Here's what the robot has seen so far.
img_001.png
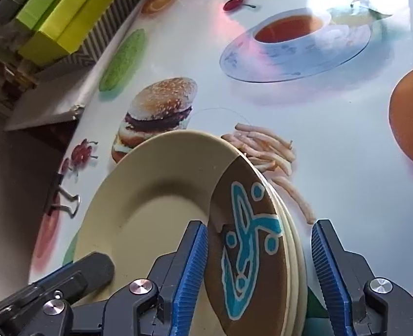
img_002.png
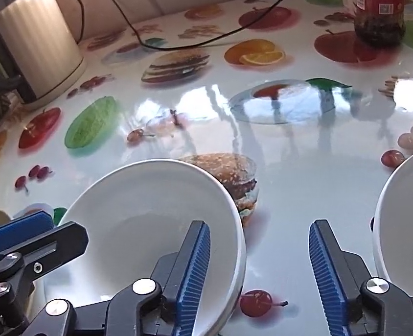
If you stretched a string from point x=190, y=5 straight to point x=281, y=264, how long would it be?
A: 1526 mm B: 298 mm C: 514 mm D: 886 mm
C
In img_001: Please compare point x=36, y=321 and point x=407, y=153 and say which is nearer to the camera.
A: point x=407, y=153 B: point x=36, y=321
B
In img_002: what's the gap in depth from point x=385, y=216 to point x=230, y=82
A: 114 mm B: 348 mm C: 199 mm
C
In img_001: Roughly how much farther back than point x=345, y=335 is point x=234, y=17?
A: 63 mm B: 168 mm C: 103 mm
B
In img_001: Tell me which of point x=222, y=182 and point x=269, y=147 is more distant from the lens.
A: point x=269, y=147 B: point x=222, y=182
A
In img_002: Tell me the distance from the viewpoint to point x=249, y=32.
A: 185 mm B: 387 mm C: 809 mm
B
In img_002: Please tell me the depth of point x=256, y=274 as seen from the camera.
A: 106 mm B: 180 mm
B
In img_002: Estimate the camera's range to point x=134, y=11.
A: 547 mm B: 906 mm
A
